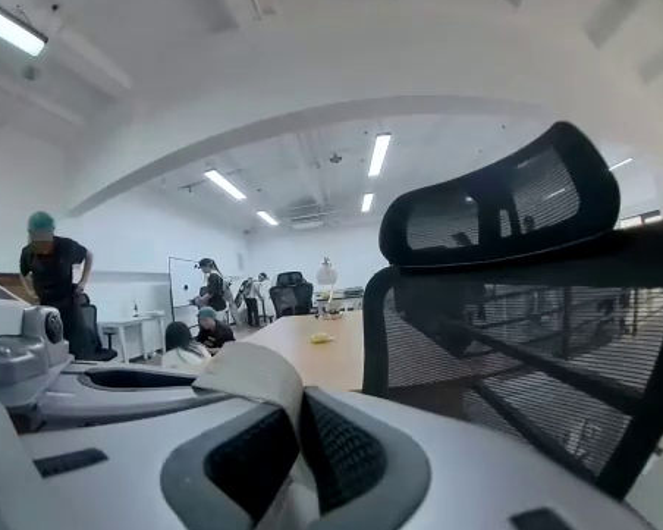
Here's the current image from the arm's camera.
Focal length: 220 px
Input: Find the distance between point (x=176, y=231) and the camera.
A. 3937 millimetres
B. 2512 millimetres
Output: A. 3937 millimetres
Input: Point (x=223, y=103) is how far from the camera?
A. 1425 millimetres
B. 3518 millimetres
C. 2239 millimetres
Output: A. 1425 millimetres
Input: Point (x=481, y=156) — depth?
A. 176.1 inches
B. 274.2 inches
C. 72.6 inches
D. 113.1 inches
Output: A. 176.1 inches
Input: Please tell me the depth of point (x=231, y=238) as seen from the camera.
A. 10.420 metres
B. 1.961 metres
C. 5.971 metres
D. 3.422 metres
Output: C. 5.971 metres
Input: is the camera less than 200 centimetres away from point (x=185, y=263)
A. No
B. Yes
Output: A. No
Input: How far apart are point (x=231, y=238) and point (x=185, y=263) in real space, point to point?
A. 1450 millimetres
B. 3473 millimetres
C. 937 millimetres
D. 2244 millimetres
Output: D. 2244 millimetres
